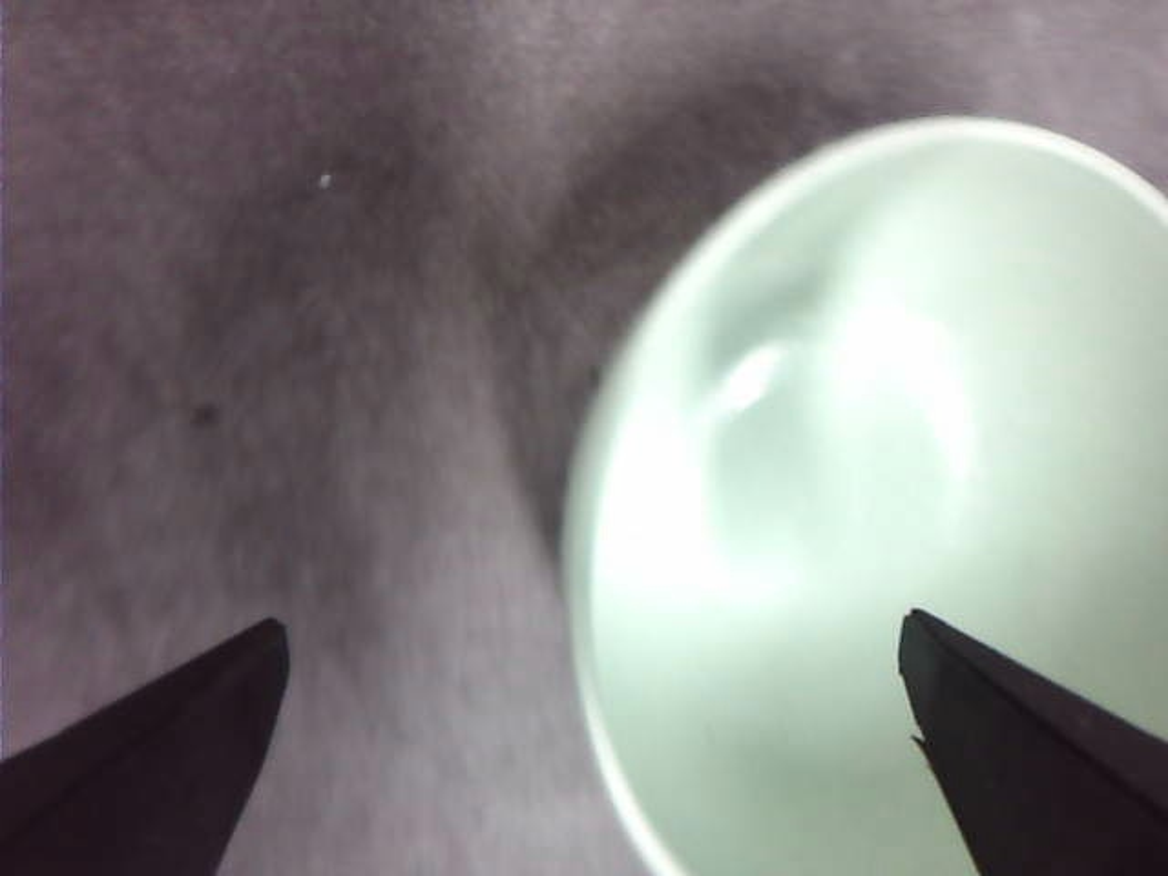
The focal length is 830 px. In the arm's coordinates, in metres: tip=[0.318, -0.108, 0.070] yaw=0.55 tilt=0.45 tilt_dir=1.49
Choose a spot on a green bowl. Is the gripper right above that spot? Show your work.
Green bowl: at (886, 402)
Going straight down, the gripper lands at: (603, 637)
Offset right in the picture ≈ 0.080 m
Offset up in the picture ≈ 0.038 m
Picture right, in the arm's axes = (cos(yaw), sin(yaw)) = (cos(0.55), sin(0.55)) = (0.853, 0.523)
Picture up, in the arm's axes = (-sin(yaw), cos(yaw)) = (-0.523, 0.853)
Move = offset right × picture right + offset up × picture up = 0.080 × (0.853, 0.523) + 0.038 × (-0.523, 0.853) = (0.048, 0.074) m
Target = tip + move = (0.318, -0.108) + (0.048, 0.074) = (0.366, -0.034) m
Distance to move = √(0.048² + 0.074²) = 0.088 m
Lined up (within 0.02 m)? 0.088 ≥ 0.02, so no
